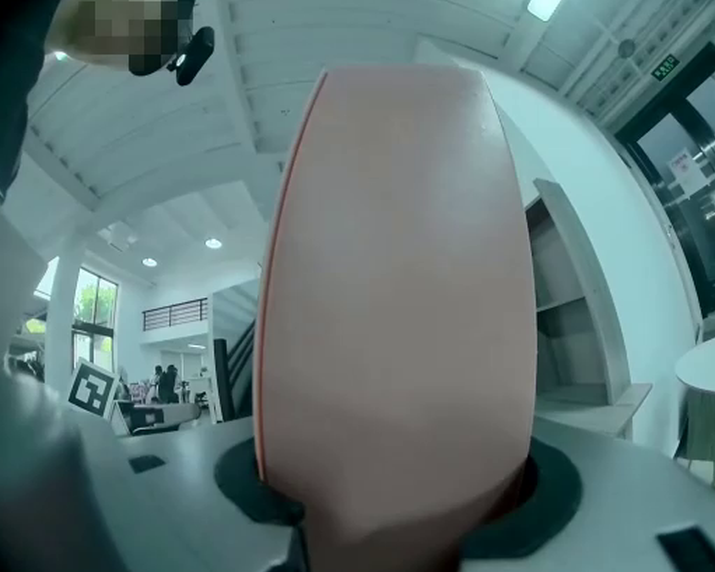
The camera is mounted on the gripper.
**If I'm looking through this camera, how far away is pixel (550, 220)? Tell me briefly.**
Somewhere near 0.49 m.

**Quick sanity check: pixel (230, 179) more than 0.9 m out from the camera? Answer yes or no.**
Yes

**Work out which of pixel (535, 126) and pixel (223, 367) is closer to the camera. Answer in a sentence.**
Pixel (535, 126) is nearer the lens.

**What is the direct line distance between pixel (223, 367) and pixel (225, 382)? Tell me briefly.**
Around 0.23 m.

